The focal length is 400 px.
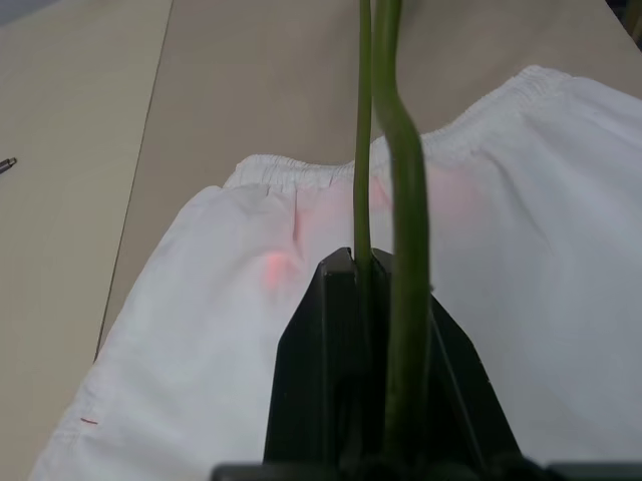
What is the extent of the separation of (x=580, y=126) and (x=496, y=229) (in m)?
0.075

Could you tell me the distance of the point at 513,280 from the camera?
189mm

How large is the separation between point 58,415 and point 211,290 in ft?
0.427

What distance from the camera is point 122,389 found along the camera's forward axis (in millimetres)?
236

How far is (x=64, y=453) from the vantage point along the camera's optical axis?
0.232 meters

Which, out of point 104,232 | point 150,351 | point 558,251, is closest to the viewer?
point 558,251

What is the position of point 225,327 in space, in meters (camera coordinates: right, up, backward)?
(-0.054, -0.049, -0.227)

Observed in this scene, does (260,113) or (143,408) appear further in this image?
(260,113)

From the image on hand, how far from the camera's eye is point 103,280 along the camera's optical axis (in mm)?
293

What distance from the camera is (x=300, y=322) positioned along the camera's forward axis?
0.073 meters

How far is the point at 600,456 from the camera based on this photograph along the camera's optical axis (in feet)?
0.496

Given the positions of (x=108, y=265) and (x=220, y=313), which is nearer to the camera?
(x=220, y=313)

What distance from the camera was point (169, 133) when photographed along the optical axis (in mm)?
351

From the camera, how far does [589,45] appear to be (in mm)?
247

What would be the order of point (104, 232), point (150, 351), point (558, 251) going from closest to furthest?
point (558, 251) < point (150, 351) < point (104, 232)

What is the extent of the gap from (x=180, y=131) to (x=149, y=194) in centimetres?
6.6

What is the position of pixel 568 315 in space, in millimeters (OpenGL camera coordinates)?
(110, -33, -176)

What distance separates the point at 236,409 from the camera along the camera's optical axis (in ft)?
0.669

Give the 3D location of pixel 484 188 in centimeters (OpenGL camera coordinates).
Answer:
(8.7, 2.8, -21.1)

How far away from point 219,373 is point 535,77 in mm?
244

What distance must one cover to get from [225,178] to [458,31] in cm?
20.3

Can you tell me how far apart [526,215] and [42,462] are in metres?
0.310
